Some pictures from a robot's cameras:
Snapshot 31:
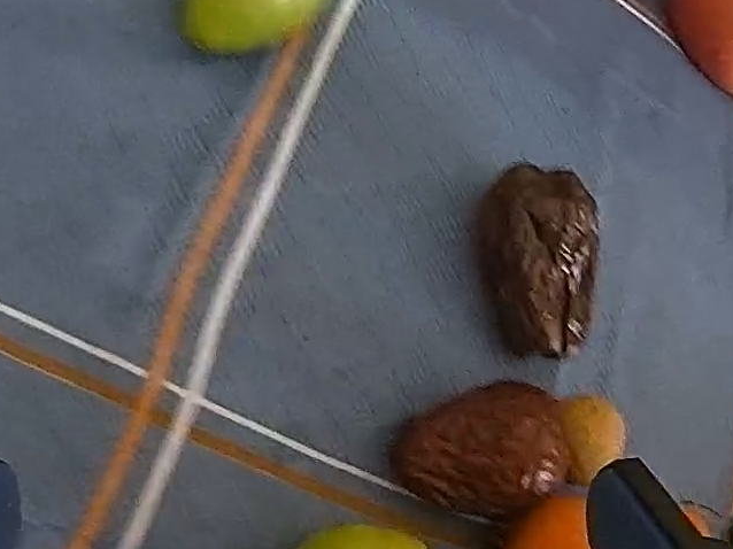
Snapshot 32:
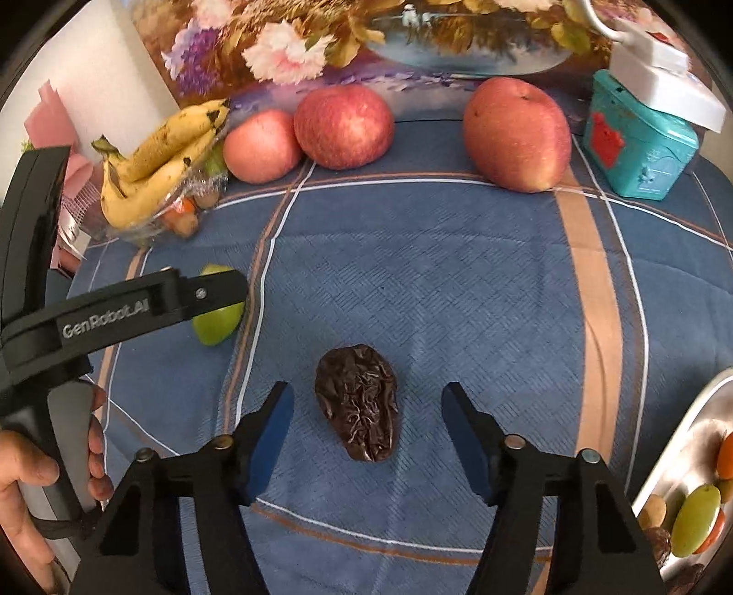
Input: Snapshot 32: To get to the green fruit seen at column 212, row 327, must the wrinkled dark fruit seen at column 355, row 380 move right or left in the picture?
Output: left
